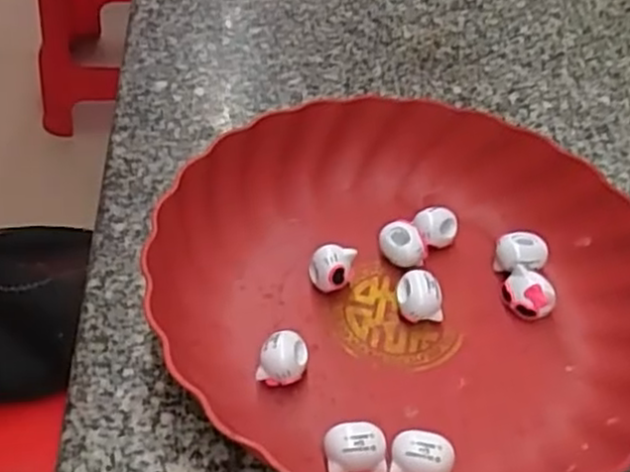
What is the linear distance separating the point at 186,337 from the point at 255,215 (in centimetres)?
9.0

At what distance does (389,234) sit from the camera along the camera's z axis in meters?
0.398

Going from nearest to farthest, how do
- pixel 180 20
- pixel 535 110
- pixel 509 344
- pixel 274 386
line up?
1. pixel 274 386
2. pixel 509 344
3. pixel 535 110
4. pixel 180 20

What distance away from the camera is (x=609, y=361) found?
0.358 metres

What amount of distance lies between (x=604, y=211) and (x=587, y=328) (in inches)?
2.51

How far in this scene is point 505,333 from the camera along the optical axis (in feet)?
1.260

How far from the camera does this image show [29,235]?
61.1 cm

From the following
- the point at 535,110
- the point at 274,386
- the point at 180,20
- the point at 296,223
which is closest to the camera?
the point at 274,386

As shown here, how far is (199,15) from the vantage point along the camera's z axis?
1.934 feet

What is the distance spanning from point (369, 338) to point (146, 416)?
11.6 cm

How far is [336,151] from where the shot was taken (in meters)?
0.438

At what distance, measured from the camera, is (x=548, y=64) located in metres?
0.572

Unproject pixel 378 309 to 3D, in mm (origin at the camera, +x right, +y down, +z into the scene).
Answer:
(33, 38, 383)

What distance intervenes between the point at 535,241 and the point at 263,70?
242mm

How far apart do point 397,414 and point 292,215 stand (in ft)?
0.443

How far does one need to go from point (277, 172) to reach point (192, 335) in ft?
0.378

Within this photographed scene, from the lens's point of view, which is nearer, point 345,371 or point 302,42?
point 345,371

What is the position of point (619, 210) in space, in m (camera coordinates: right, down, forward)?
(0.157, -0.013, 0.394)

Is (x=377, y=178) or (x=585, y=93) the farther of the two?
(x=585, y=93)

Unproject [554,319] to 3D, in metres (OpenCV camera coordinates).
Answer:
(0.123, 0.044, 0.389)

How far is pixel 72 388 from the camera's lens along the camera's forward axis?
0.335 meters

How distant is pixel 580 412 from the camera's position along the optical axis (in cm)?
34.3

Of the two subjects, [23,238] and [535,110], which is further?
[23,238]
